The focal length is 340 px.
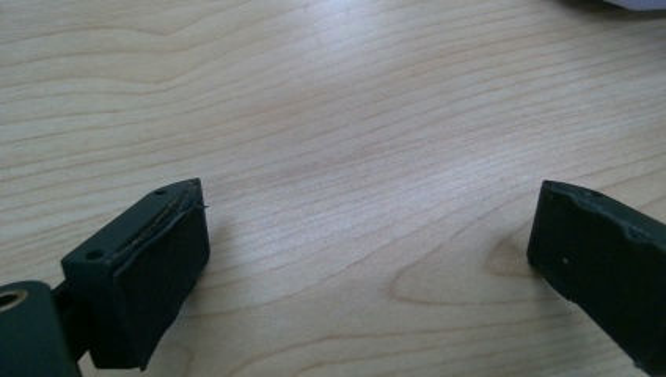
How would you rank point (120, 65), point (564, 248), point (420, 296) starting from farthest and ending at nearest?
point (120, 65) → point (420, 296) → point (564, 248)

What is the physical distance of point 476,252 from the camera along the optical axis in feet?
0.32

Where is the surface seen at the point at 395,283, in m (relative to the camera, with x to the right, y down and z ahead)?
(0.017, 0.026, 0.094)

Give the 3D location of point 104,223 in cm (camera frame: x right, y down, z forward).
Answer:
(-6.9, 1.1, 10.2)

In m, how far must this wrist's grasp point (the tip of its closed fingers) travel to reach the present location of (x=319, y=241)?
0.02

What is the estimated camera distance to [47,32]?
135mm

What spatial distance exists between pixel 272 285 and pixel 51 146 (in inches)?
3.53

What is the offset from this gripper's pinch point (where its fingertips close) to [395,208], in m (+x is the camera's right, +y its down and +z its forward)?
(0.009, 0.004, -0.009)

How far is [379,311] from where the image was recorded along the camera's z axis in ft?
0.30

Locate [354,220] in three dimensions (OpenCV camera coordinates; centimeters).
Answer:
(0.6, 0.9, 10.1)

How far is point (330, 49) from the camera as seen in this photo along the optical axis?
130mm

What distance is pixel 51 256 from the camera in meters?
0.10

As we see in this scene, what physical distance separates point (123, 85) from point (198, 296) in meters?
0.08

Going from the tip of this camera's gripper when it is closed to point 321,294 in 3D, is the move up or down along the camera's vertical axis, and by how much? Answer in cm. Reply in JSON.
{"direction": "down", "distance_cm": 2.7}

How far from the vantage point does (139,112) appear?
11.8 centimetres

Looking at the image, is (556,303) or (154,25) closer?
(556,303)

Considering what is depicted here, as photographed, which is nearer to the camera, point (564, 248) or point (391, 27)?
point (564, 248)

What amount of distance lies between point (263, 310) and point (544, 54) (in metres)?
0.13

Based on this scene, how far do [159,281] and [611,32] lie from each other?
0.580 feet

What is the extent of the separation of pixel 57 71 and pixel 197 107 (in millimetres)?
58

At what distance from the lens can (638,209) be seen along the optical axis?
0.333 feet

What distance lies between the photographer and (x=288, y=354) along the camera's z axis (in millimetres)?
87

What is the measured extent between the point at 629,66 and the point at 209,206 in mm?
157

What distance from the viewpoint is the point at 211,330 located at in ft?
0.29

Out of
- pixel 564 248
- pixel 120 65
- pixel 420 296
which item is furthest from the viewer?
pixel 120 65

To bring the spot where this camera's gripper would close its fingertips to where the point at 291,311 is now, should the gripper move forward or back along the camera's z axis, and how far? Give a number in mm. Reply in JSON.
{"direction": "back", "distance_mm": 21}

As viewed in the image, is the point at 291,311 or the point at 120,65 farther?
the point at 120,65
